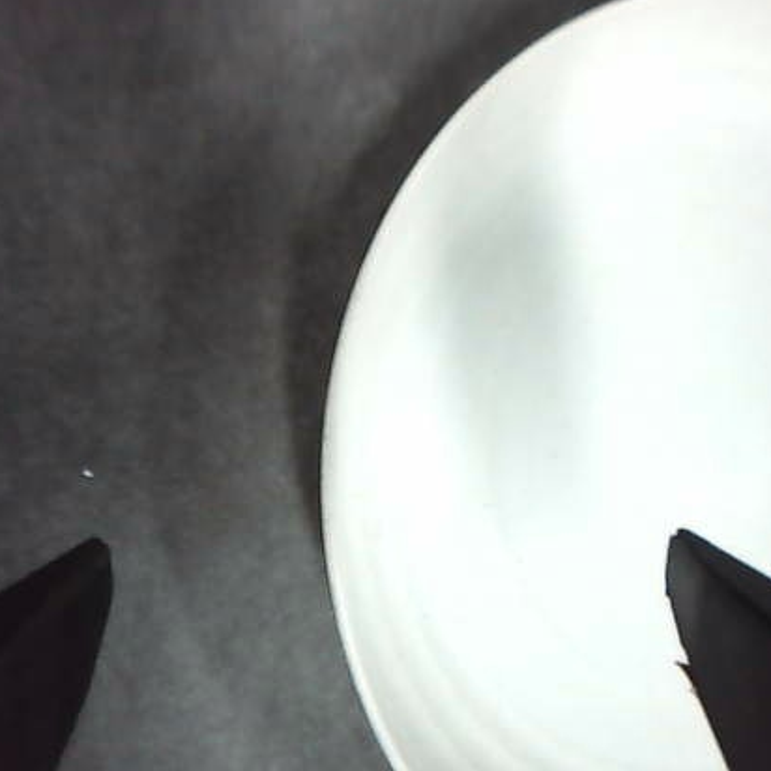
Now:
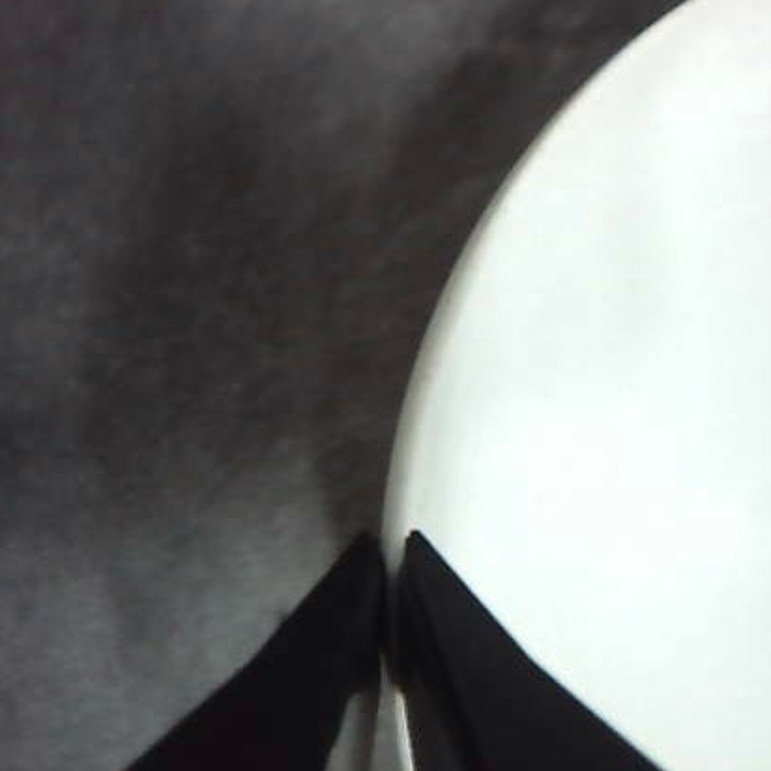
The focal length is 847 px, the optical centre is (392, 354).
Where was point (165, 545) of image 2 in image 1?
[254, 555]
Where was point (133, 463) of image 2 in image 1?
[226, 486]
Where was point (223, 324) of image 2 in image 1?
[293, 369]
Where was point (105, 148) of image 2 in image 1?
[196, 234]
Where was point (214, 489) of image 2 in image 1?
[291, 506]
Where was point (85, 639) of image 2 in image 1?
[191, 636]
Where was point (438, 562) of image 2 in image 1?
on the gripper
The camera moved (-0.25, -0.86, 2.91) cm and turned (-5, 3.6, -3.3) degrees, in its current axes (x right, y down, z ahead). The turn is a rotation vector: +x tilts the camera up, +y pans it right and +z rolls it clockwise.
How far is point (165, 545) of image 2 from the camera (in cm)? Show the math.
Match in image 1: (254, 555)
Lens distortion: small
Corrected for the turn = (254, 555) rotated by (5, -3.6, 3.3) degrees = (192, 471)
Shift in y = 471 - 545 = -74 px
Pixels from centre = 471 - 354 = 117 px
Depth = (focal length × move down - pixels from centre × move ahead) / shift = (847 × (-0.86) - 117 × 2.91) / (-74) = (-728.42 - 340.47) / (-74) = -1068.89 / (-74) = 14.4 cm
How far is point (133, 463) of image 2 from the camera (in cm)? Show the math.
Match in image 1: (226, 486)
Lens distortion: small
Corrected for the turn = (226, 486) rotated by (5, -3.6, 3.3) degrees = (167, 401)
Shift in y = 401 - 463 = -62 px
Pixels from centre = 401 - 354 = 47 px
Depth = (focal length × move down - pixels from centre × move ahead) / shift = (847 × (-0.86) - 47 × 2.91) / (-62) = (-728.42 - 136.77) / (-62) = -865.19 / (-62) = 14.0 cm
